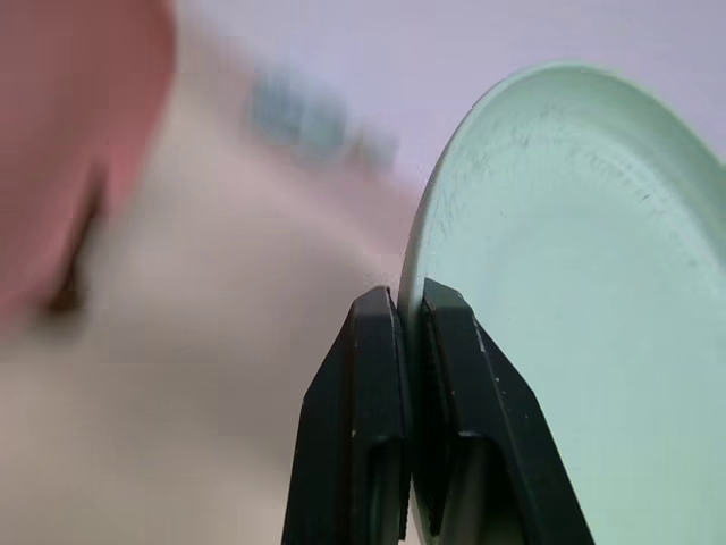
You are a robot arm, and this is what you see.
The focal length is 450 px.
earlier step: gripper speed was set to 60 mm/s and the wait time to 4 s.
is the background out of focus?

yes, the background is very blurry.

If I'm looking through this camera, how far away is the point at 575,80?

14.8 cm.

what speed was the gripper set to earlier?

it was set to 60 mm/s.

Which object, the point at 613,218 or the point at 596,416, has more distance to the camera?

The point at 613,218.

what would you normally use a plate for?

it's normally used for serving or eating food.

Can you estimate how far the point at 469,117 is from the green plate seen at 567,284?

6.4 cm.

what is distance of the green plate seen at 567,284 to the camera

14.4 cm.

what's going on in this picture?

a black gripper is holding a pale green plate by its rim, with a blurry pinkish-red object off to the left.

